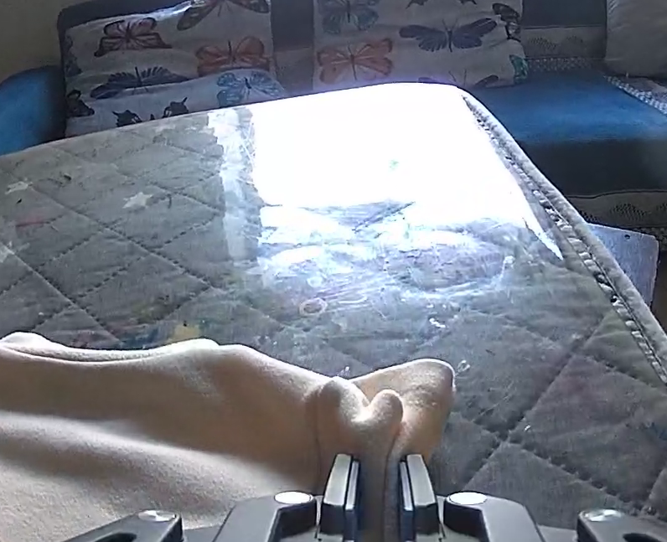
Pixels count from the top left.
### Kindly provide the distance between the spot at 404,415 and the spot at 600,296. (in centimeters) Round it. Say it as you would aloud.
Fourteen centimetres

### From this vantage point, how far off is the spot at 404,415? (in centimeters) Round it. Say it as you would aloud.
Fifteen centimetres

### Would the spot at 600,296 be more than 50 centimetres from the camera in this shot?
No

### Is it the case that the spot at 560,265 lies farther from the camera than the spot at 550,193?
No

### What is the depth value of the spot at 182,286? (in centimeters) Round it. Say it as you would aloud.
Twenty-nine centimetres

